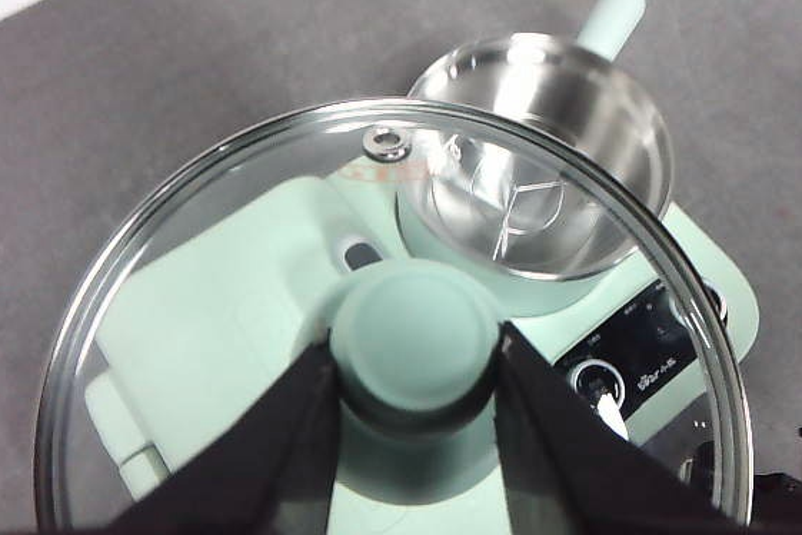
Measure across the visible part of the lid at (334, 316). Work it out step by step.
Actual size ≈ 15.3 cm
Edge pixels: (66, 316), (718, 316)
Size in the image = 718 − 66 = 652 px
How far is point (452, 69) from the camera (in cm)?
38.1
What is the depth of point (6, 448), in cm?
41.7
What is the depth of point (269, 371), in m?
0.357
